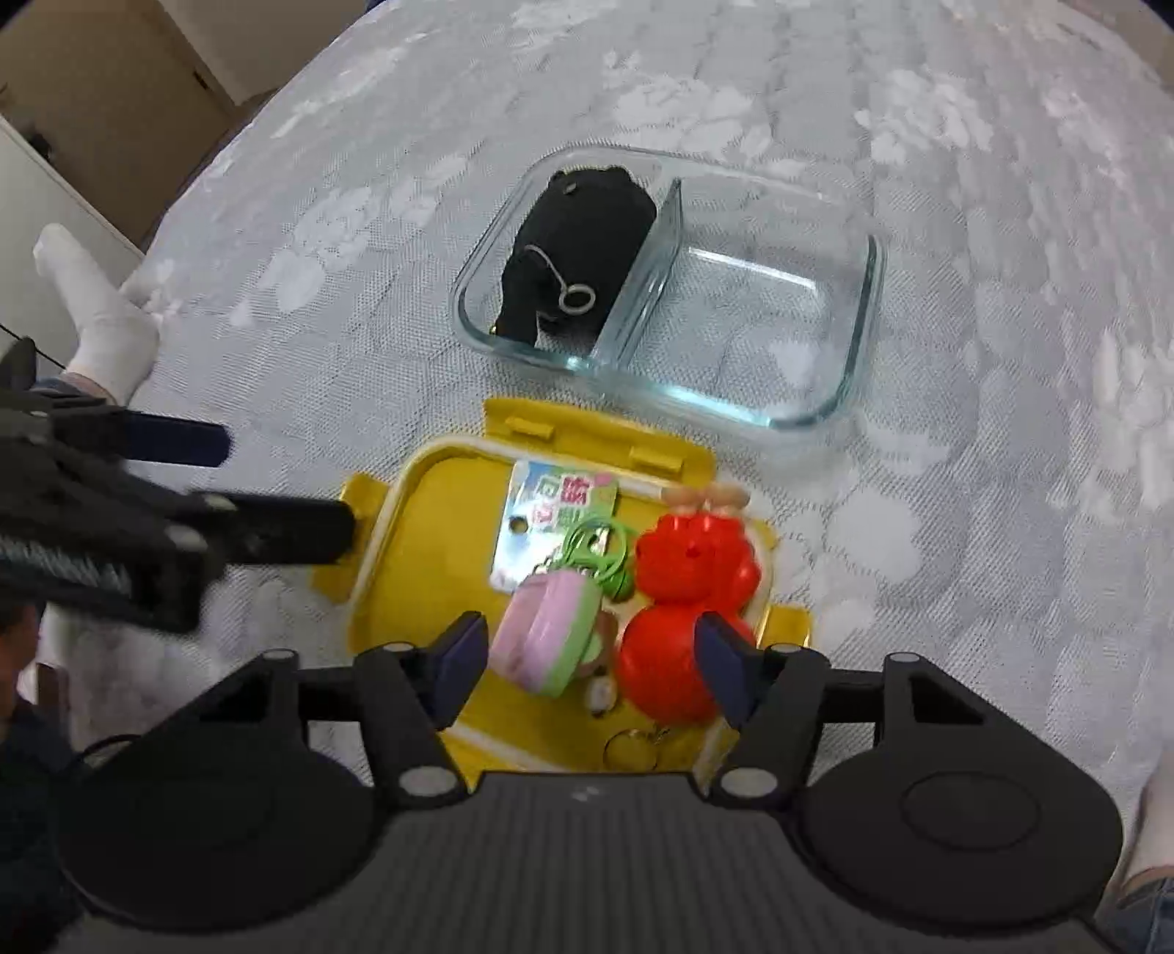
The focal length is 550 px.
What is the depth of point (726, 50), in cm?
35.5
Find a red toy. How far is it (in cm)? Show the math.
Position in the image: (695, 561)
Opposite edges: (670, 724), (714, 484)
Size in pixels = √((714 − 670)² + (724 − 484)²) = 244 px
True size ≈ 9.0 cm
Depth = focal length × true size / size in pixels = 550 × 9.0 / 244 = 20.3 cm
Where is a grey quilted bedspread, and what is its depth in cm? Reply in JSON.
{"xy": [992, 521], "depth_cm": 21.6}
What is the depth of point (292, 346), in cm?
32.0
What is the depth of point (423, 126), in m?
0.375
